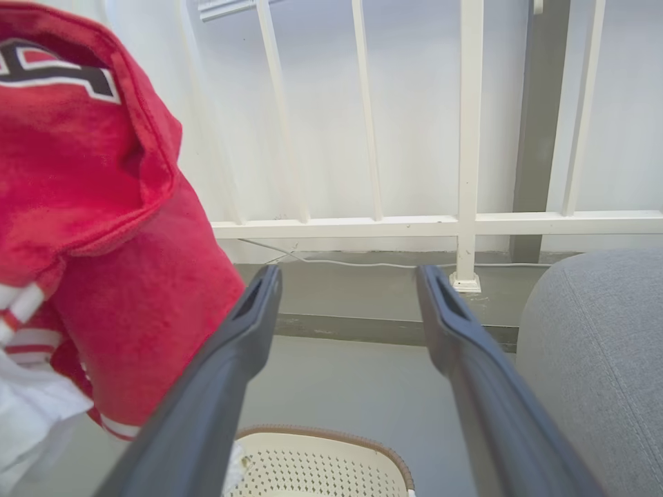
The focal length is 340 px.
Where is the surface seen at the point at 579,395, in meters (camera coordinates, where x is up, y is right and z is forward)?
(-0.138, 0.232, 0.306)

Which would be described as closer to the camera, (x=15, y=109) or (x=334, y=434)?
(x=15, y=109)

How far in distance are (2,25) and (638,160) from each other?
1.071m

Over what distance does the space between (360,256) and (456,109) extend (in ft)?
1.563

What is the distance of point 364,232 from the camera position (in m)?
0.809

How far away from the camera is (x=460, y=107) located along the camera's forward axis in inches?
25.02

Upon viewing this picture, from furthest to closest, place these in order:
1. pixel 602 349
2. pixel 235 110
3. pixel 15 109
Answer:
pixel 235 110
pixel 602 349
pixel 15 109

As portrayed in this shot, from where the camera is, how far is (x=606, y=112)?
0.741 meters

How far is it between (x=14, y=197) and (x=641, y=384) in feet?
1.354

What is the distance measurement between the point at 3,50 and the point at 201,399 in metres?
0.144

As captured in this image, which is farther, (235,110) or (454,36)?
(235,110)

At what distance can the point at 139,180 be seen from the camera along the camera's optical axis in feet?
0.440

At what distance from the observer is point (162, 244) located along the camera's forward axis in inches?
5.74

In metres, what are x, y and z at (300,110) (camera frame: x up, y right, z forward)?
(0.394, -0.086, 0.963)

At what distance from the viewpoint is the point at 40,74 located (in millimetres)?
117

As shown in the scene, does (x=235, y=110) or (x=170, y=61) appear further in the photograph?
(x=235, y=110)

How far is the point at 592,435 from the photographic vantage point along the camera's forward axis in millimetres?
274

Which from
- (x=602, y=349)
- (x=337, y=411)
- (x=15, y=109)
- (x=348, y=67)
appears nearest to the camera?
(x=15, y=109)

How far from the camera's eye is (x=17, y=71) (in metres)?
0.115

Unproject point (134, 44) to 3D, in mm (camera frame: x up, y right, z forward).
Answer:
(494, -476, 806)

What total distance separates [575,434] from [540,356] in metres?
0.119

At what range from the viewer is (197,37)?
2.683ft

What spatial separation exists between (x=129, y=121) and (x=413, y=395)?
66.3cm
